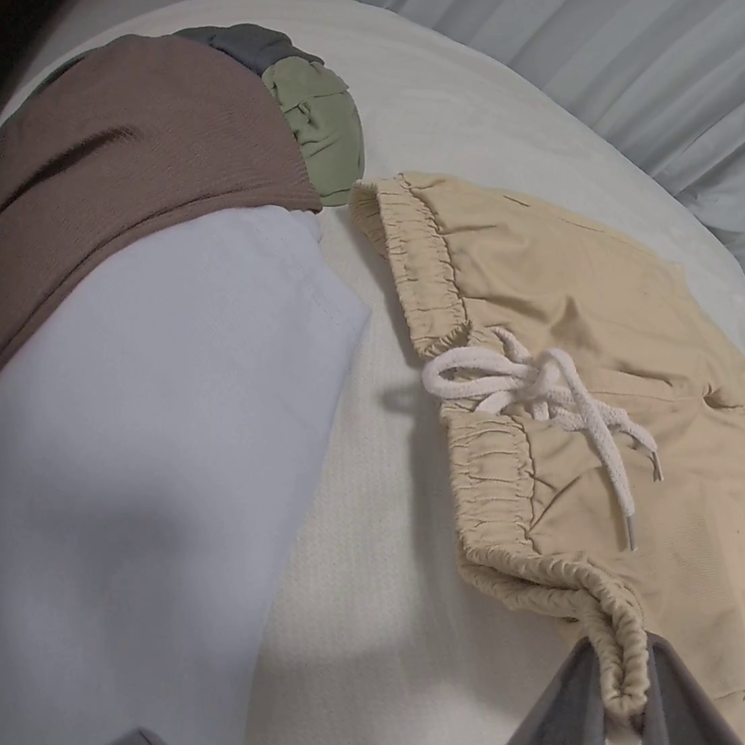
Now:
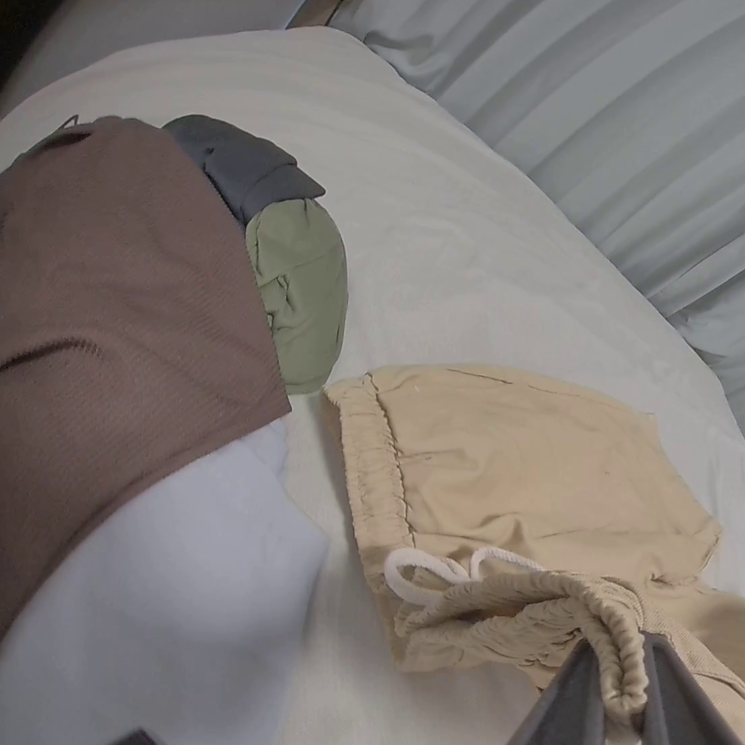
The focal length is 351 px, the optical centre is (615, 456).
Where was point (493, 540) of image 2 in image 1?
[548, 314]
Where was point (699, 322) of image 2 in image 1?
[708, 198]
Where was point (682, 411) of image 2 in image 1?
[705, 274]
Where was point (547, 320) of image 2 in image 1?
[559, 174]
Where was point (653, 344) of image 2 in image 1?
[665, 214]
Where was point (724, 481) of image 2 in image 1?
out of view
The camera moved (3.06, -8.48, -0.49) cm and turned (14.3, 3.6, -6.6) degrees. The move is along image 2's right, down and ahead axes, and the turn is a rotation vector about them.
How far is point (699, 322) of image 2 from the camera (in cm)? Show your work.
In image 1: (708, 198)
Lens distortion: too large to triangulate
Depth by eye ≈ 140.0 cm
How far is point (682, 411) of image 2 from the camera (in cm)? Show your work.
In image 1: (705, 274)
Lens distortion: too large to triangulate
Depth by eye ≈ 79.7 cm
